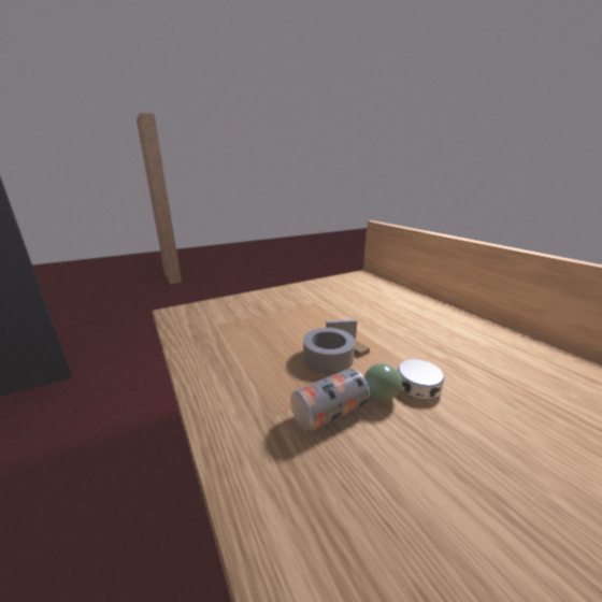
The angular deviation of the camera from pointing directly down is 67°.
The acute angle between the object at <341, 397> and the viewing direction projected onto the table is 58°.
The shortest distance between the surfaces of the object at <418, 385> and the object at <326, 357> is 9 cm.
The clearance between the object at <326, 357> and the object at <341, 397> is 5 cm.
